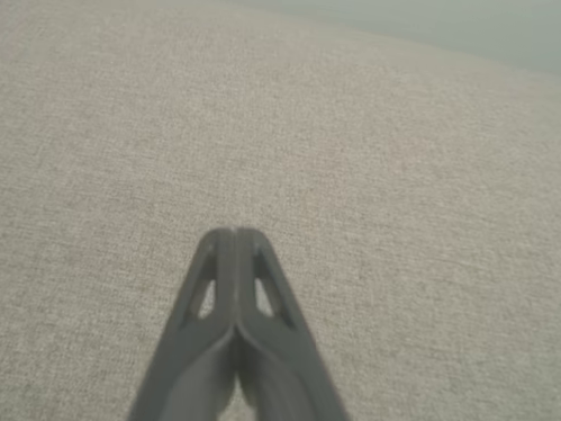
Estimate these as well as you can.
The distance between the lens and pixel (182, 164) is 25.9 centimeters.
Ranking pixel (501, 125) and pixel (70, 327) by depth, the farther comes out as pixel (501, 125).
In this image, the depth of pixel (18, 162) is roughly 23.6 centimeters.
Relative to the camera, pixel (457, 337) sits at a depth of 22.5 centimeters.
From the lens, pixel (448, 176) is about 29.9 centimeters away.
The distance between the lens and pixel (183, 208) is 23.8 centimeters.
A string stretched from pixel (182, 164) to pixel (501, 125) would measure 21.7 centimeters.
